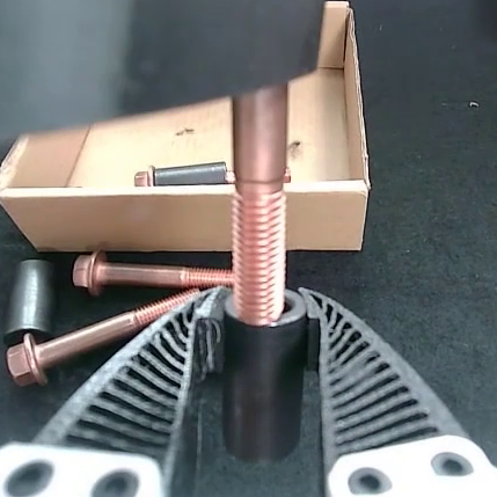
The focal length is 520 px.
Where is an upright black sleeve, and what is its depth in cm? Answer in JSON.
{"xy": [264, 390], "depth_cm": 11.9}
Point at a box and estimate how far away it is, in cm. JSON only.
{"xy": [190, 219], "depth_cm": 22.6}
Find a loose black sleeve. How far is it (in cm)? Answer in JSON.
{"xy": [29, 298], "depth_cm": 21.8}
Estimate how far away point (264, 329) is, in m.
0.113
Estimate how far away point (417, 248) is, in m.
0.246
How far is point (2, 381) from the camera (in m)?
0.206
